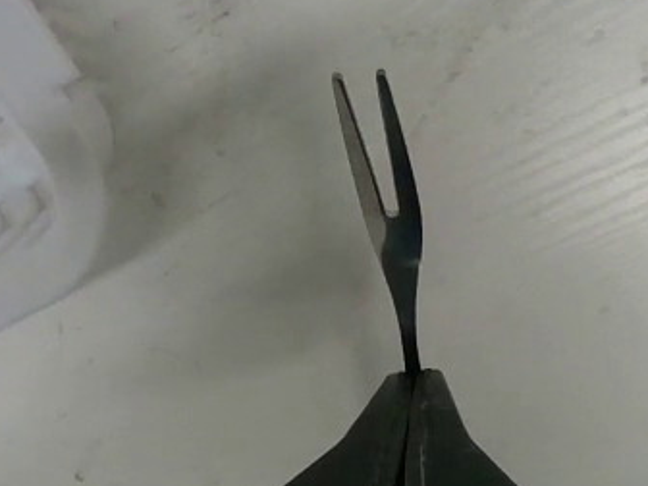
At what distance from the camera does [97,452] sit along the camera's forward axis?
0.660ft

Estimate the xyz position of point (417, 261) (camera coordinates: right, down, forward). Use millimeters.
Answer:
(21, 4, 168)

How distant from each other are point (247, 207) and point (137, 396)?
0.06 m

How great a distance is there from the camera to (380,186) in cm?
16.5

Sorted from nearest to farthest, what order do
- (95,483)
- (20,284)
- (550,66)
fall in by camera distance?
(550,66) < (20,284) < (95,483)

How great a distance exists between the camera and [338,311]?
17.9cm

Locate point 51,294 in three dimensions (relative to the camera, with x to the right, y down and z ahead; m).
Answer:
(-0.058, 0.011, 0.174)

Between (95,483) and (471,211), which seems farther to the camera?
(95,483)

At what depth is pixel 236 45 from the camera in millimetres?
157

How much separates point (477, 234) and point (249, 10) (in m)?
0.07

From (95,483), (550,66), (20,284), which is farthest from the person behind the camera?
(95,483)

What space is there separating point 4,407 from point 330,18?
12.4cm

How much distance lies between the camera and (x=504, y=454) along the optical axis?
191 millimetres

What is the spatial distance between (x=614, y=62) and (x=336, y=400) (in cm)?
10.2

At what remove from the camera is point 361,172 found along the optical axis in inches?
6.48

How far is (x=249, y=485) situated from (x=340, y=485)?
12.0 cm

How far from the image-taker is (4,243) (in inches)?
6.83

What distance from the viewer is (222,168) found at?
168mm

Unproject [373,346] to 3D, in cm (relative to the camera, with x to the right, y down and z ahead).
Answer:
(1.2, 2.5, 18.2)

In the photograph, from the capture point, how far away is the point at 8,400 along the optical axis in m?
0.20

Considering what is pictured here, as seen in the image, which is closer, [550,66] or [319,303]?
[550,66]

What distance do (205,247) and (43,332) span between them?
46 millimetres

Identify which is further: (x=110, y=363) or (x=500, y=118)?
(x=110, y=363)
